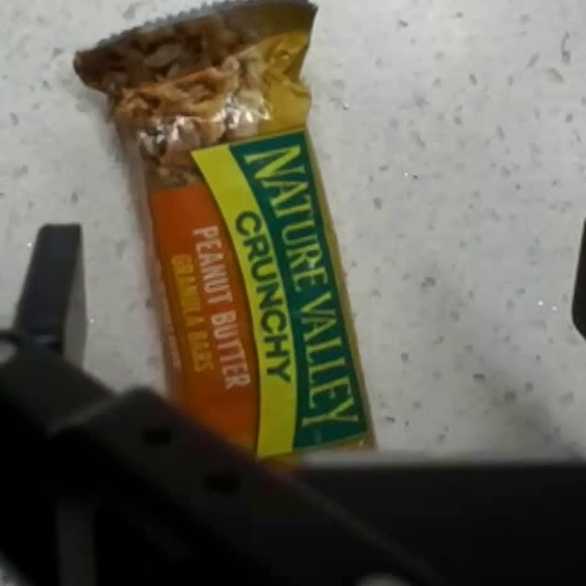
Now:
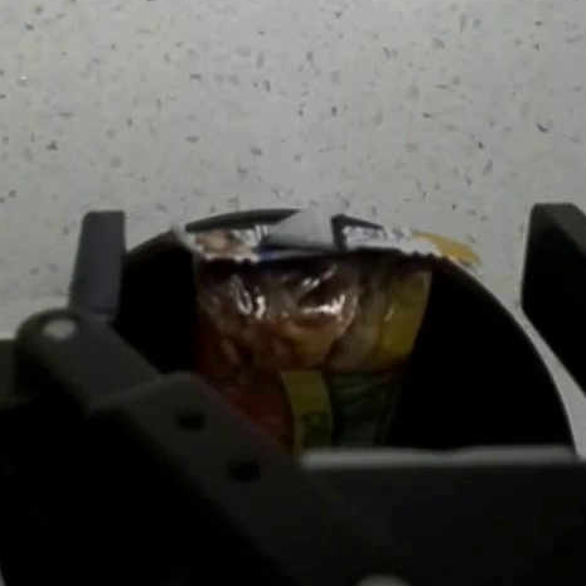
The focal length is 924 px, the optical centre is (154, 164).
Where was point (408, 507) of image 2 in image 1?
on the gripper
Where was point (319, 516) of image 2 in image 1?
on the gripper
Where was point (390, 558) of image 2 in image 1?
on the gripper
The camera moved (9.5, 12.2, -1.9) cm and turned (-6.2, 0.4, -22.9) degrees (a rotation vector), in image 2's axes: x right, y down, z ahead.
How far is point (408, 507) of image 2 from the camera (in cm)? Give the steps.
Match in image 1: it moves with the camera, so can't triangulate
Estimated depth ≈ 8.9 cm
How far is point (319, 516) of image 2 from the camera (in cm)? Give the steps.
Match in image 1: it moves with the camera, so can't triangulate
Estimated depth ≈ 7.9 cm
